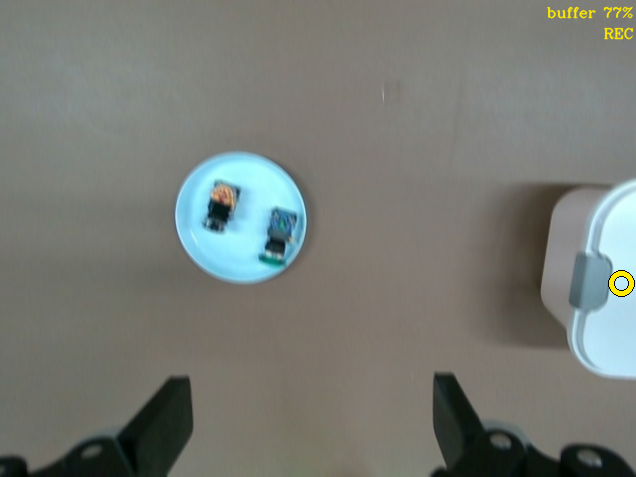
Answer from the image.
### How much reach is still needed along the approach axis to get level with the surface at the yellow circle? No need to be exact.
295 millimetres from the fingertips.

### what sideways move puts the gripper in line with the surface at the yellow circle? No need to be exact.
About 329 millimetres right, I think.

